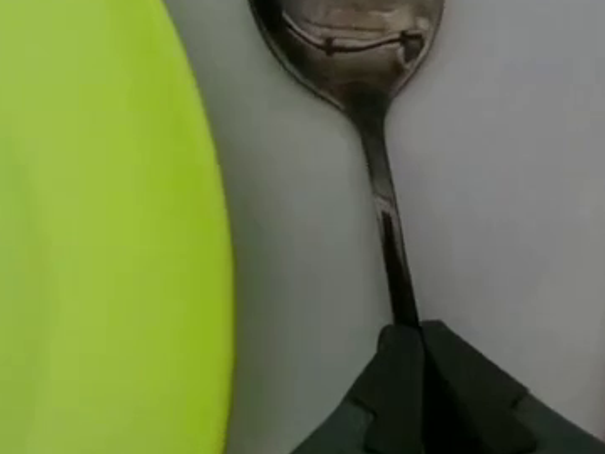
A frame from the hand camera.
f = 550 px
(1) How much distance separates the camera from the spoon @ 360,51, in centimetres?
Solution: About 11.3 centimetres
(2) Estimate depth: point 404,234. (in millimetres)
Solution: About 113 millimetres
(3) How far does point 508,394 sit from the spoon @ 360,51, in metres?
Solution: About 0.075 metres
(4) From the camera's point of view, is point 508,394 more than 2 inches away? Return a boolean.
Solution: True
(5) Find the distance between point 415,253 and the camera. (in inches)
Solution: About 4.4 inches
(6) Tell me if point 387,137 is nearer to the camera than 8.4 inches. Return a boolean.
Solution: True
